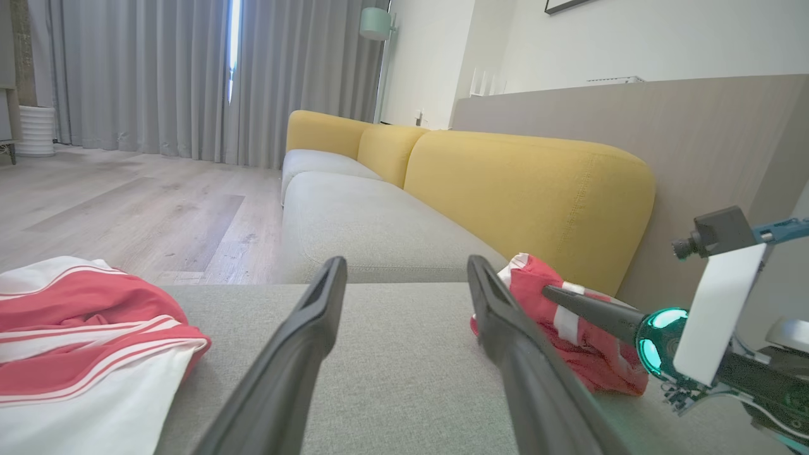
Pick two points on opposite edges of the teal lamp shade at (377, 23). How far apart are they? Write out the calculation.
Actual span ≈ 28.9 cm
Opposite edges: (360, 22), (391, 25)
Span in the image = sqrt((391 - 360)^2 + (25 - 22)^2) = 31 px
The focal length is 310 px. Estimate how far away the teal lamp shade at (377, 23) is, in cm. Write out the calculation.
Depth = focal length * actual span / span in the image = 310 * 28.9 / 31 = 289.0 cm
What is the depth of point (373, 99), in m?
3.562
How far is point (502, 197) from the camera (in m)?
0.953
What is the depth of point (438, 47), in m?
2.133
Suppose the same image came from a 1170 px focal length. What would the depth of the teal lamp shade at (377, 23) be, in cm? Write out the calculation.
Depth = focal length * actual span / span in the image = 1170 * 28.9 / 31 = 1090.7 cm
